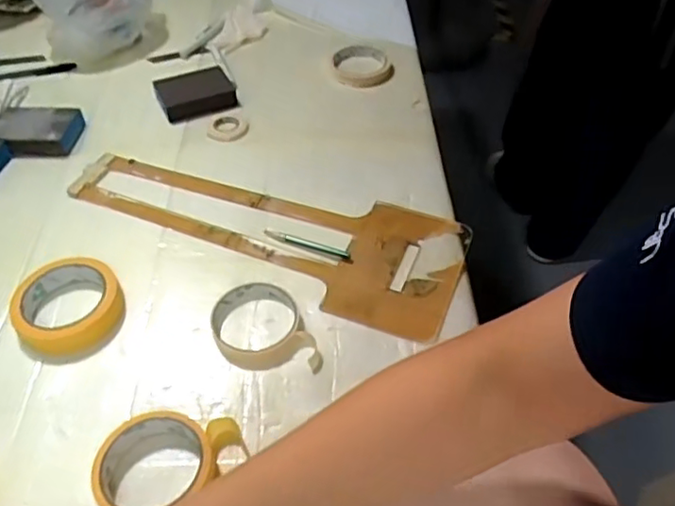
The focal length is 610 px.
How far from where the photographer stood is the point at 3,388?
56.7 centimetres

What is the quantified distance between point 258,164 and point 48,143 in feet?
0.879

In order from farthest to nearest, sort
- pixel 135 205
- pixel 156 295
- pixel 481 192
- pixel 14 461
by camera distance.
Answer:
pixel 481 192, pixel 135 205, pixel 156 295, pixel 14 461

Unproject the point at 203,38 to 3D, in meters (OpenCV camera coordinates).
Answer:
(-0.205, -0.330, 0.952)

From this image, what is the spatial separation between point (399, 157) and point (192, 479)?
0.451 m

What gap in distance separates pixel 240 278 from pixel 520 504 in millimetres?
362

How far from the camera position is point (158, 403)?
0.555 metres

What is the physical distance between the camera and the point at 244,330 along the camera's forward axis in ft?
1.981

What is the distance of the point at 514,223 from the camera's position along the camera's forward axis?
1.616m

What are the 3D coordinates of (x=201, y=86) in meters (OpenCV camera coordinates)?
(-0.186, -0.229, 0.848)

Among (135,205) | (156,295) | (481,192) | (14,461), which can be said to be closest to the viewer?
(14,461)

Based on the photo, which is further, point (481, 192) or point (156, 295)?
point (481, 192)

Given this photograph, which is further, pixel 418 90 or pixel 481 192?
pixel 481 192

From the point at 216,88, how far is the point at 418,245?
1.216 ft

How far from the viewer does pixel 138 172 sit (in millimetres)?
764

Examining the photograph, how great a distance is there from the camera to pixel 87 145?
0.794m

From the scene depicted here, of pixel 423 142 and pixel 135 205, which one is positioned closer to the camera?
pixel 135 205

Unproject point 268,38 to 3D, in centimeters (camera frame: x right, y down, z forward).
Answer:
(-10.4, -32.8, 94.0)

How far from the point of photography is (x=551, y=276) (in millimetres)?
1528

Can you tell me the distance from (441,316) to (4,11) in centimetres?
87.1

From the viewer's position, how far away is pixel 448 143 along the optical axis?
1675 millimetres

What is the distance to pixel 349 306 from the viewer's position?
0.618 metres

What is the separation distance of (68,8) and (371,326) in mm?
642
